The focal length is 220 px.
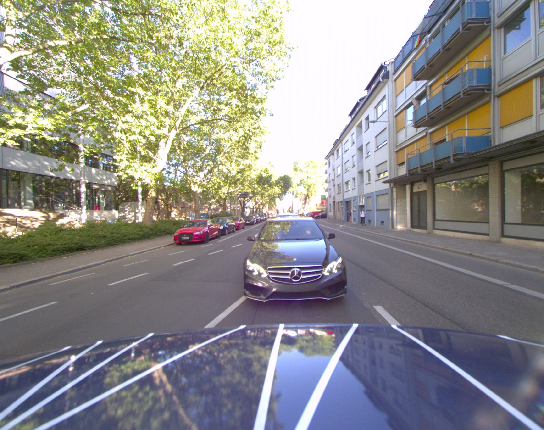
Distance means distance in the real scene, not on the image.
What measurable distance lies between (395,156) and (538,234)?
10.7 metres

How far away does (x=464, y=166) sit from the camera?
32.4 ft

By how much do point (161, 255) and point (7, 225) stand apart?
10.4 metres

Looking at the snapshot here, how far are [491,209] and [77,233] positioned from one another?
18.8 meters

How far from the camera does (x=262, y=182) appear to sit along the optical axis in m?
39.0

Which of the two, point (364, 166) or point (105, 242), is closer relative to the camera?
point (105, 242)

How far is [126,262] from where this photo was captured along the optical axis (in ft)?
29.3

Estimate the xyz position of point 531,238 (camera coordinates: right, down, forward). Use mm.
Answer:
(9307, 855, 7310)

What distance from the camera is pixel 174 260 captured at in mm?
8727

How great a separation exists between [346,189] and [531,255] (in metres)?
24.9

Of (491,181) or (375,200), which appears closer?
(491,181)

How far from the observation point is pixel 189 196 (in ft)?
157

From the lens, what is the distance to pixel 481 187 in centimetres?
1213

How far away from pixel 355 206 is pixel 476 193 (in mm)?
15480

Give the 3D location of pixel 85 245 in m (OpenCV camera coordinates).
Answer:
(-8.24, 1.35, 10.10)

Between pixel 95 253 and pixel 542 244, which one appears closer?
pixel 542 244

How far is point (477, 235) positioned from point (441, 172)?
380 centimetres

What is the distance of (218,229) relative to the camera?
596 inches

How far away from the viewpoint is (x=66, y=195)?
22.7 m

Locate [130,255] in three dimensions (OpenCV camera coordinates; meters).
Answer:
(-6.22, 1.80, 10.02)

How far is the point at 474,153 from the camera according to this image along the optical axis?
8597mm

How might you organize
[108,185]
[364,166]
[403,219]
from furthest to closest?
1. [108,185]
2. [364,166]
3. [403,219]

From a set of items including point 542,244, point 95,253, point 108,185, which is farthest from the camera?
point 108,185
